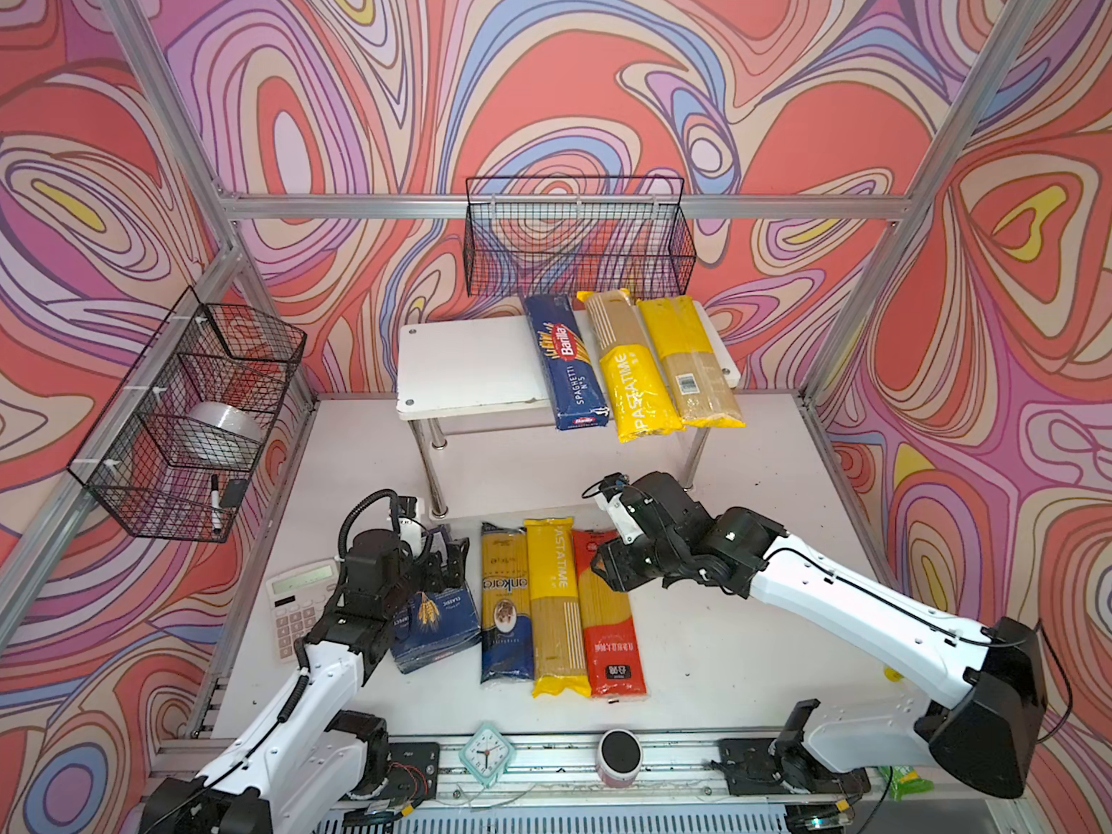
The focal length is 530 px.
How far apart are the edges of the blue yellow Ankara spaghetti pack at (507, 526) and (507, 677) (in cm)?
26.5
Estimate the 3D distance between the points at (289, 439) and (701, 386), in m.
0.922
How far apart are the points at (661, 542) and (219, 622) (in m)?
0.799
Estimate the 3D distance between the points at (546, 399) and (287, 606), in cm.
56.7
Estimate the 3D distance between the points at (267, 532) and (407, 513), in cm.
49.1
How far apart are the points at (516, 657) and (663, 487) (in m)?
0.416
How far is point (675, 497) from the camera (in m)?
0.589
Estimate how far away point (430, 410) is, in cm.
73.3
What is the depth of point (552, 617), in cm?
87.3
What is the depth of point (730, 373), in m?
0.782
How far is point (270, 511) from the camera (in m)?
1.085
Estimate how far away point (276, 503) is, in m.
1.096
